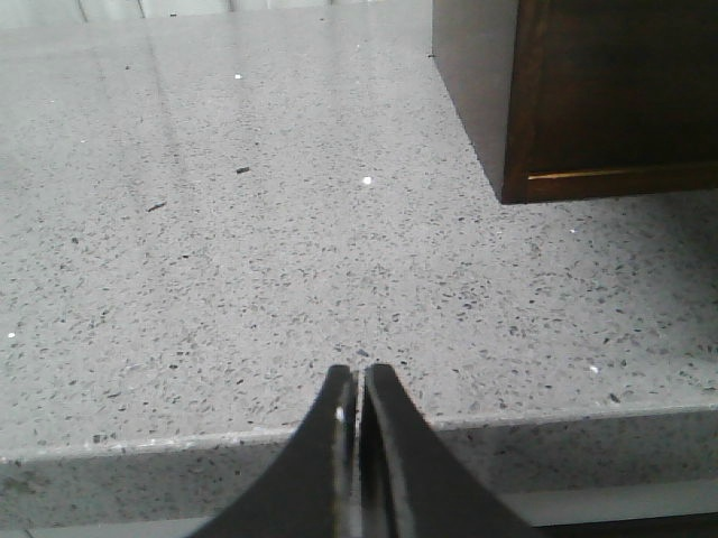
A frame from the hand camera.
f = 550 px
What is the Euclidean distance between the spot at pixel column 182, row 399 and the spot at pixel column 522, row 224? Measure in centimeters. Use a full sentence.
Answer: The vector from the spot at pixel column 182, row 399 to the spot at pixel column 522, row 224 has a length of 15.8 centimeters.
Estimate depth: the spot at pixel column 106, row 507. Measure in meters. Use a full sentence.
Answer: The range from the camera to the spot at pixel column 106, row 507 is 0.180 meters.
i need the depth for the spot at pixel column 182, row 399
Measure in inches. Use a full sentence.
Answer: Seen from the camera, the spot at pixel column 182, row 399 lies at a depth of 7.1 inches.
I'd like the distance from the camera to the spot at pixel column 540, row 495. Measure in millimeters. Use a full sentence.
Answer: The spot at pixel column 540, row 495 sits 183 millimeters from the camera.
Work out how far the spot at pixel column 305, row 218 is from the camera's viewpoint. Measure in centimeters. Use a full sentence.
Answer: Along the camera's viewing axis, the spot at pixel column 305, row 218 is 26.9 centimeters out.
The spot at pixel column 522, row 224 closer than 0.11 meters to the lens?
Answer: nope
